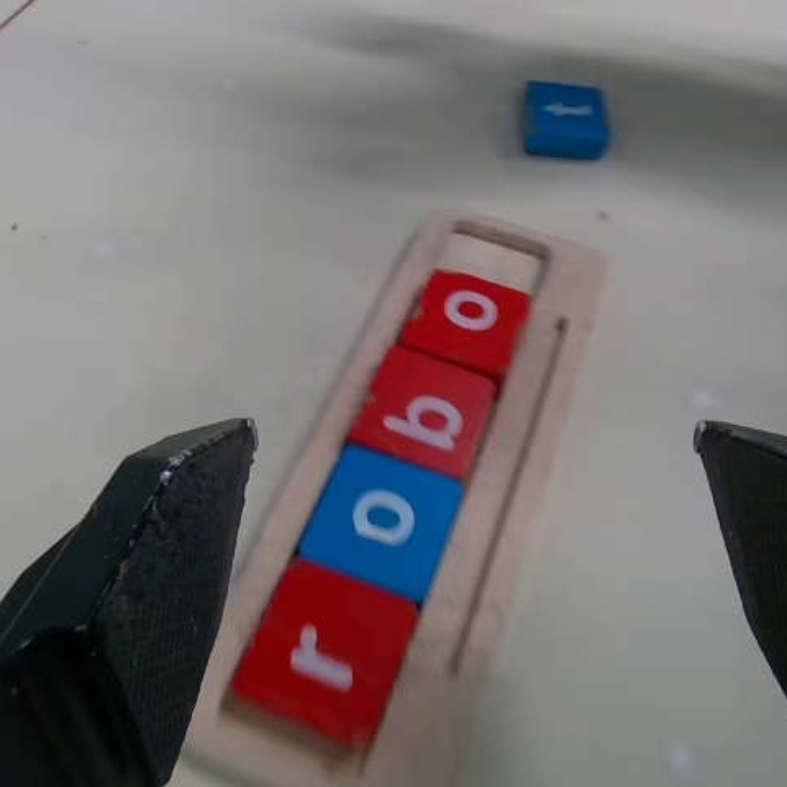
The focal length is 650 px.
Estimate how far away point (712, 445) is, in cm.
9.8
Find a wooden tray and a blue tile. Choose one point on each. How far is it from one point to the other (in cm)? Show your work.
Wooden tray: at (527, 459), depth ≈ 16.8 cm
Blue tile: at (568, 120), depth ≈ 23.1 cm
Offset in the image plane ≈ 11.9 cm
Depth offset = 23.1 − 16.8 = 6.3 cm
Total distance = √(offset in the image plane² + depth offset²) = √(11.9² + 6.3²) = 13.5 cm
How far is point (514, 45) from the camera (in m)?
0.27
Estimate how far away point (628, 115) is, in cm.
24.9
